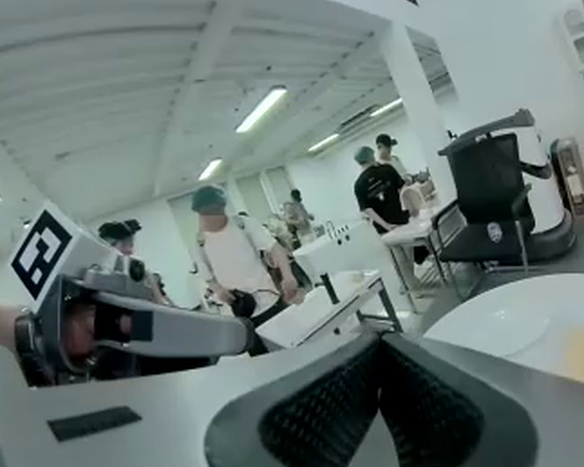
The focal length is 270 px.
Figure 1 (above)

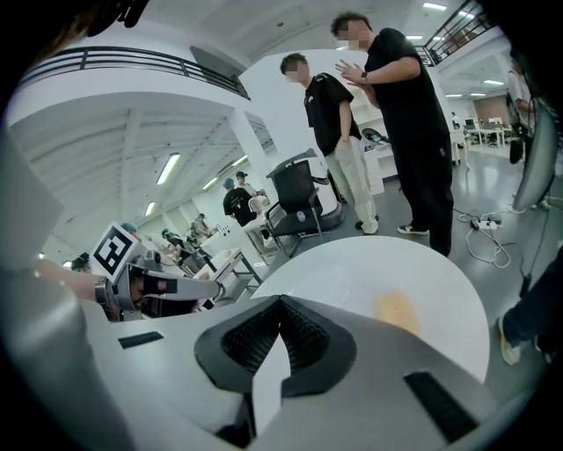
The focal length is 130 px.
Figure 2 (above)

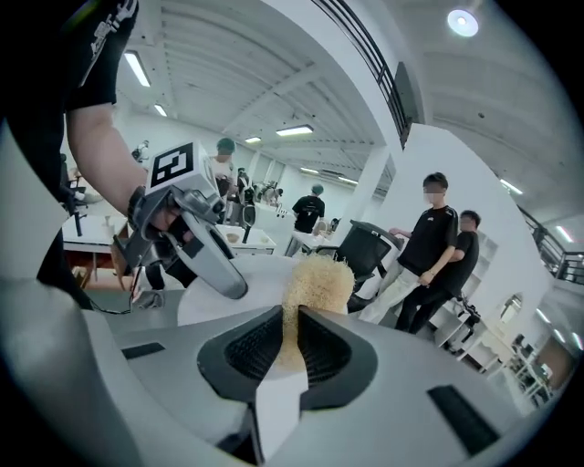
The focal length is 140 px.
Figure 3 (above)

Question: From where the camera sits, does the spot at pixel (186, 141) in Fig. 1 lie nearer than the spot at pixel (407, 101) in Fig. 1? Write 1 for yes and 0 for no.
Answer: 0

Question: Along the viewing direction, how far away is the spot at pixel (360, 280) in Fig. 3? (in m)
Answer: 1.0 metres

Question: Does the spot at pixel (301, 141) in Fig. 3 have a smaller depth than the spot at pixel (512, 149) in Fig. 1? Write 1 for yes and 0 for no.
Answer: 0

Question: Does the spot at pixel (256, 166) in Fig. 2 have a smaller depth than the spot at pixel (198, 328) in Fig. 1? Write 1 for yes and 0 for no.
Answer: 0

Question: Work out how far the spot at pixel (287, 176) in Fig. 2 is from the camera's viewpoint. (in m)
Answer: 1.5 metres

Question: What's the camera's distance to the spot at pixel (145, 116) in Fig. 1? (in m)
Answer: 3.0 metres

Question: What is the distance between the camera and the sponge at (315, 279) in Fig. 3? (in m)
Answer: 0.1 metres

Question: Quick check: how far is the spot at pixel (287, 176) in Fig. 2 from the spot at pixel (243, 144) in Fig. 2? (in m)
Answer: 1.2 metres

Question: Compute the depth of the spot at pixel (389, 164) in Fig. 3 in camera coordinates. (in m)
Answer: 2.3 metres

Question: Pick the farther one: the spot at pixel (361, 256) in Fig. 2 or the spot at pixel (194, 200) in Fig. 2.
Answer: the spot at pixel (194, 200) in Fig. 2

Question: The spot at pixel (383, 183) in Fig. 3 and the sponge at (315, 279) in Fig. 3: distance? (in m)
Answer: 5.0 metres

